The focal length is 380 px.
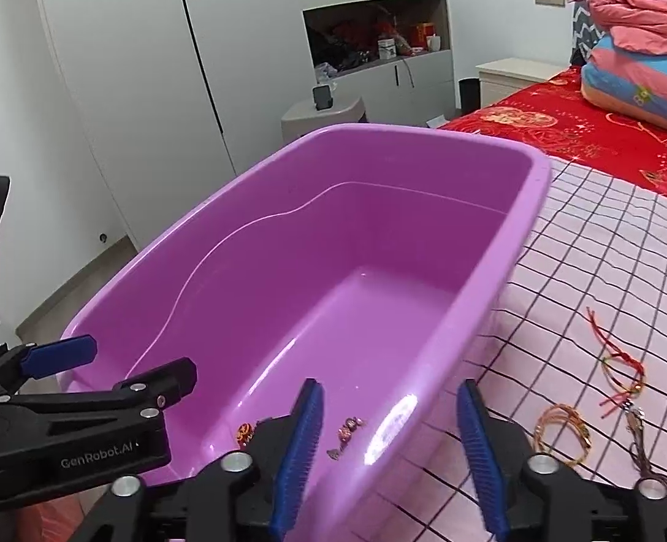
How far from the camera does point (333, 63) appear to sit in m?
1.771

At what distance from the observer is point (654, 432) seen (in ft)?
0.745

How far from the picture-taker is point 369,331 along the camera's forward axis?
0.404 m

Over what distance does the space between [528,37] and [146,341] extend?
221.4 cm

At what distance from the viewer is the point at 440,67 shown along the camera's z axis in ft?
6.599

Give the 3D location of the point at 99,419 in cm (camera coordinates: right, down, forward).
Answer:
(-8.2, 4.7, 10.4)

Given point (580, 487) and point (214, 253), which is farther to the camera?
point (214, 253)

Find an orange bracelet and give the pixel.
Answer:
[563, 430]

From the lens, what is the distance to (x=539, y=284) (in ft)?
1.273

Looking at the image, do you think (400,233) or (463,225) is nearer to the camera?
(463,225)

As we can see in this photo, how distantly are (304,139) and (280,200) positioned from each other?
71 mm

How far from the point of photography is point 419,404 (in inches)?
5.23

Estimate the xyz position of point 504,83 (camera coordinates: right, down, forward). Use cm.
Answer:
(76.8, -91.8, 150.1)

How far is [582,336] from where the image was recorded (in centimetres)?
32.3

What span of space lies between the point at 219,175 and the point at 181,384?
1495mm

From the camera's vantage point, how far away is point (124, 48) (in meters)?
1.038

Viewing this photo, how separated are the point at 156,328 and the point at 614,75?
116.0 cm

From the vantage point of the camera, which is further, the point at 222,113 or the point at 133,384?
the point at 222,113
